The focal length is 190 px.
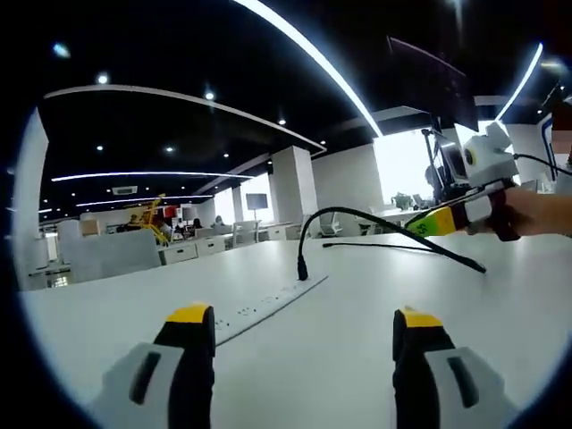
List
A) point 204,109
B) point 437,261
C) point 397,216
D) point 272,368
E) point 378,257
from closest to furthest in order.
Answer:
point 272,368
point 437,261
point 378,257
point 397,216
point 204,109

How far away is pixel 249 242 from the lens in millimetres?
2651

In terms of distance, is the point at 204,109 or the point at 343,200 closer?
the point at 204,109

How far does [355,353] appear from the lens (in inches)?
4.74

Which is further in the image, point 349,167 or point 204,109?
point 349,167

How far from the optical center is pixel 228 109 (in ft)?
7.97

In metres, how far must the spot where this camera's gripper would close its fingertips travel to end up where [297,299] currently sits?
0.14

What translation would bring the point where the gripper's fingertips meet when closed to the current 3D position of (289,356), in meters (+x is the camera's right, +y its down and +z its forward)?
(-0.008, 0.065, 0.006)

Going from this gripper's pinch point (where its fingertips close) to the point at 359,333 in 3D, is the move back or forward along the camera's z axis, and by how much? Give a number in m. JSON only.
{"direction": "forward", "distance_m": 0.022}

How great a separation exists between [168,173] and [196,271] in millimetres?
5294

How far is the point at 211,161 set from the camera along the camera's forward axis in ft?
15.41

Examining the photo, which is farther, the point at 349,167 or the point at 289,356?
the point at 349,167

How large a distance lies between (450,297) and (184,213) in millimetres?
5432

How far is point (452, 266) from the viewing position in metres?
0.23

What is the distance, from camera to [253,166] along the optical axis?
5.82m

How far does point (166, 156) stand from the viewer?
142.07 inches

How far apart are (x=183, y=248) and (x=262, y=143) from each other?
3.40 metres

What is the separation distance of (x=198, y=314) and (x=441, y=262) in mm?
357

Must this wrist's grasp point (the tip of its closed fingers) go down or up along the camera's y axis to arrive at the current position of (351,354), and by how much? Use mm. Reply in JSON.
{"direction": "down", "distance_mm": 58}

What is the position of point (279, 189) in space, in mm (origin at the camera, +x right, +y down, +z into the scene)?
(-546, -773, 4700)

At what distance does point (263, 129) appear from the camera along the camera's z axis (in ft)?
11.99

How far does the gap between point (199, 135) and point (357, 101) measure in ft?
10.22

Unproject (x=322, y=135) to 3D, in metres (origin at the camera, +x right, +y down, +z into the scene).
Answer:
(0.533, -2.127, 4.428)

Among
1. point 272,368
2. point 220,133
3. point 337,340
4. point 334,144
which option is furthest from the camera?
point 334,144

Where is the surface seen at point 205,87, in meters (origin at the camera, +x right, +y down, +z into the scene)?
(-1.399, -1.934, 1.990)

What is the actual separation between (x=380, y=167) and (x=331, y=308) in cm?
483.9

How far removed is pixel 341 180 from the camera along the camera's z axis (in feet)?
17.11
